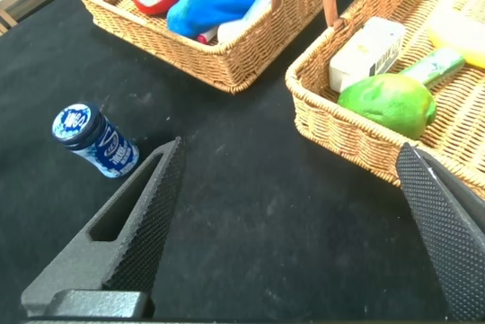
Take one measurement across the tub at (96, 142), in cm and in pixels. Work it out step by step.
Physical size ≈ 4.4 cm
Edges: (81, 155), (112, 124)
Apparent size = √((112 − 81)² + (155 − 124)²) = 44 px
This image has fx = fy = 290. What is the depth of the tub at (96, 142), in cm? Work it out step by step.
Depth = focal length × physical size / apparent size = 290 × 4.4 / 44 = 29.0 cm
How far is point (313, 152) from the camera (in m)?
0.301
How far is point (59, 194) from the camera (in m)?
0.346
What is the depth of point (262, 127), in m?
0.331
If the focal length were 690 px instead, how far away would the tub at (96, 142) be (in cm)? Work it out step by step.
Depth = focal length × physical size / apparent size = 690 × 4.4 / 44 = 69.0 cm
